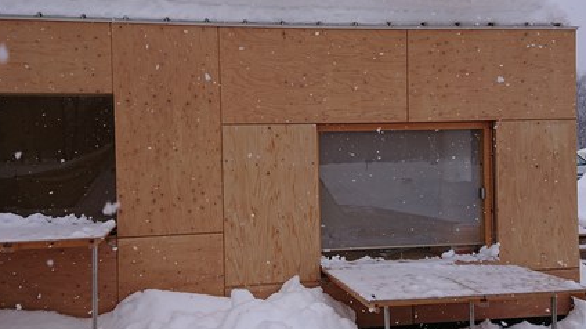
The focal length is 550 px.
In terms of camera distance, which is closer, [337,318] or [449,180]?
[337,318]

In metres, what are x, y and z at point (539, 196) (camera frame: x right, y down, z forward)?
(2.79, 0.37, 6.32)

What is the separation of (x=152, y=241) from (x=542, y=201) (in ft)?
14.2

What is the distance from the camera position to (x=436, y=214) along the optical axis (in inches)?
247

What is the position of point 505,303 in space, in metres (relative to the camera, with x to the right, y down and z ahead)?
(2.36, 1.55, 6.20)

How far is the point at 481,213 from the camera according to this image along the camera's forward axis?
635 cm

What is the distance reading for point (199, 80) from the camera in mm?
5701

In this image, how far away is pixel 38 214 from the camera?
5.68 m

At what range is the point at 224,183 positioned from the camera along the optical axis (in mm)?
5738

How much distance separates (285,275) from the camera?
19.1 ft

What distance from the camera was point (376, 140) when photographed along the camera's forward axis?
20.2 feet

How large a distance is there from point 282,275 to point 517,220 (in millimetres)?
2723

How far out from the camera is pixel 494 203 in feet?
20.6

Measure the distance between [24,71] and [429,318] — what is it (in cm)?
492

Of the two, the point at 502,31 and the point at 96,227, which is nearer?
the point at 96,227

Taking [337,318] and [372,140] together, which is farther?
[372,140]

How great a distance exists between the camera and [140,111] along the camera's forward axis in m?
5.61

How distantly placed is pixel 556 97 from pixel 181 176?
4.26 m

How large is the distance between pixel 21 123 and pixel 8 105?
220mm

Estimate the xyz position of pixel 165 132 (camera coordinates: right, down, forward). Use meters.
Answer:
(-1.31, -0.33, 5.64)

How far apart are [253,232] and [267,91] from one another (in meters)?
1.49
